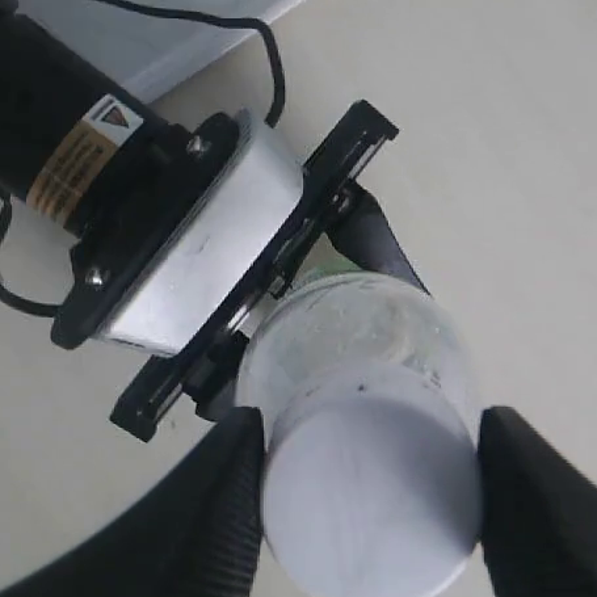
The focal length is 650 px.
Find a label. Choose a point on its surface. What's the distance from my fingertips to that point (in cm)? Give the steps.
Where the fingertips would meet: pixel (374, 457), depth: about 12.0 cm
Label: pixel (102, 130), depth: about 22.3 cm
Forward = object depth - fingertip depth = 22.3 - 12.0 = 10.3 cm
Right of the fingertips: about -9.1 cm
Down from the fingertips: about -8.3 cm
Total distance = sqrt(forward^2 + right^2 + down^2) = sqrt(10.3^2 + (-9.1)^2 + (-8.3)^2) = 16.1 cm
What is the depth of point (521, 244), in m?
0.351
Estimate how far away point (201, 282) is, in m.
0.179
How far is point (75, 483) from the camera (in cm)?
32.7
